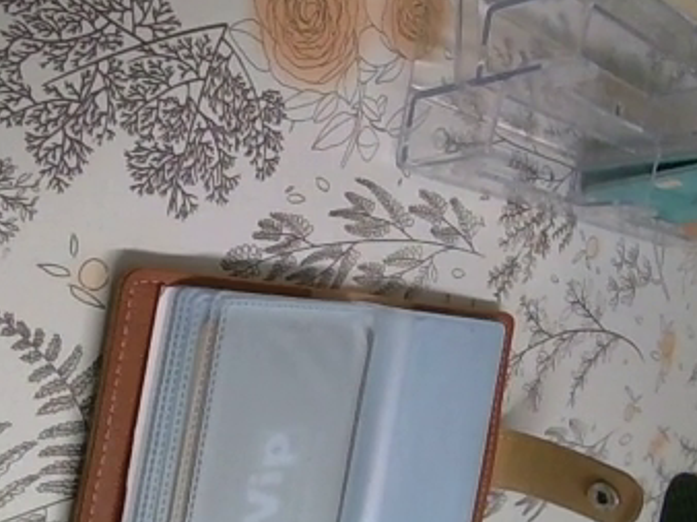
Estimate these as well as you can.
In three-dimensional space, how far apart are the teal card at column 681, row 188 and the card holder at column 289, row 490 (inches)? 7.6 inches
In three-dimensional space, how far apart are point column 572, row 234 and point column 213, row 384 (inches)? 7.1 inches
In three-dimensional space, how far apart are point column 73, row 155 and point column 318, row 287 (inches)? 3.2 inches
